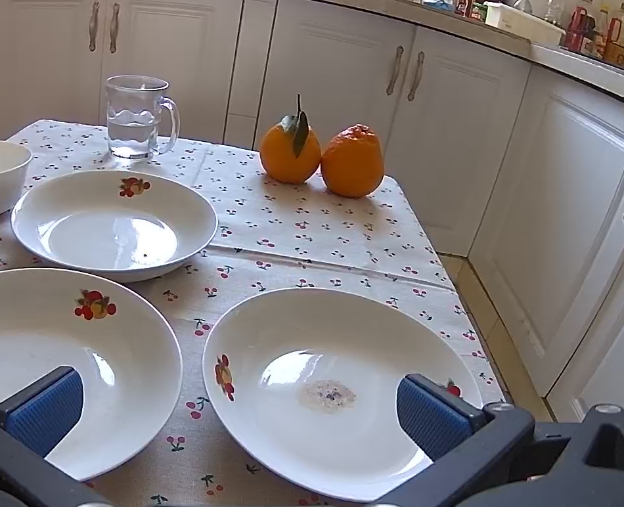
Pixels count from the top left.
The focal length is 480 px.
Taking 200 cm as the threshold, is pixel (x=78, y=75) beyond it from the camera? (yes/no)

No

Does pixel (x=549, y=362) appear closer to the camera than pixel (x=1, y=377) in this picture? (yes/no)

No

I'm trying to figure out how much farther back pixel (x=321, y=107) is than pixel (x=573, y=266). Any idea? Use a full sentence.

The camera's distance to pixel (x=321, y=107) is greater than its distance to pixel (x=573, y=266) by 29.4 cm.

So how far away from us is pixel (x=512, y=397) in this picture? Use a full sentence.

The distance from the camera to pixel (x=512, y=397) is 117.1 cm.

Let me check the distance from pixel (x=573, y=266) to pixel (x=1, y=377). Use a full sentence.

Going straight from pixel (x=573, y=266) to pixel (x=1, y=377) covers 111.0 cm.

Can you tell how far pixel (x=498, y=39) is from the camera? Use a full sentence.

From the viewpoint of this photo, pixel (x=498, y=39) is 119.7 cm away.

